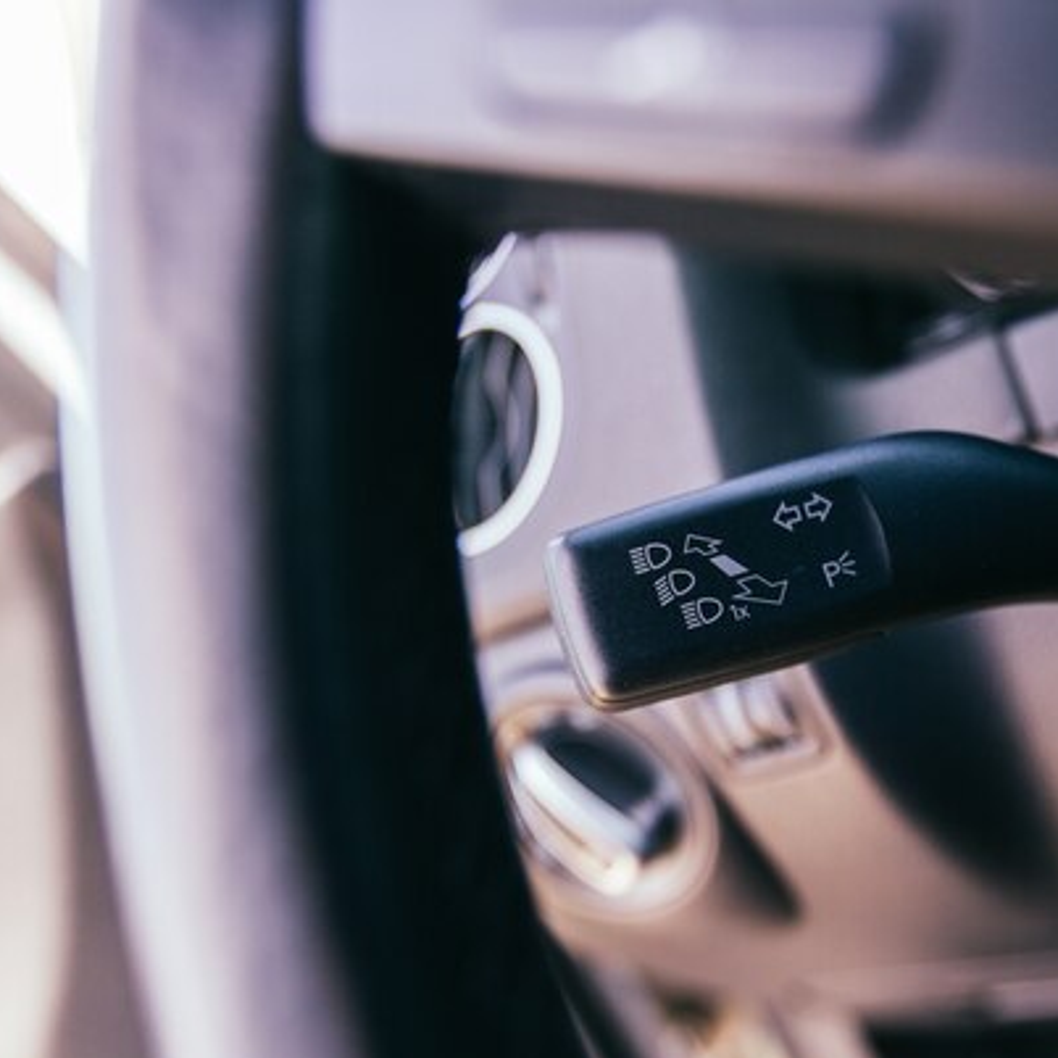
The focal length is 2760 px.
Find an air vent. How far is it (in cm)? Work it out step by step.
Location: (501, 422)
Edges: (488, 548), (511, 309)
Size in pixels = sqrt((511 - 488)^2 + (548 - 309)^2) = 240 px
Physical size ≈ 6.3 cm
Depth = focal length * physical size / size in pixels = 2760 * 6.3 / 240 = 72.5 cm
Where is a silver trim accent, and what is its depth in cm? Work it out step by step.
Location: (540, 427)
Edges: (503, 540), (525, 314)
Size in pixels = sqrt((525 - 503)^2 + (540 - 314)^2) = 227 px
Physical size ≈ 5.8 cm
Depth = focal length * physical size / size in pixels = 2760 * 5.8 / 227 = 70.5 cm
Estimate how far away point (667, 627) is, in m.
0.522
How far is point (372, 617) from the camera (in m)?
0.565
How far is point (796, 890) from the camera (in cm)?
75.0
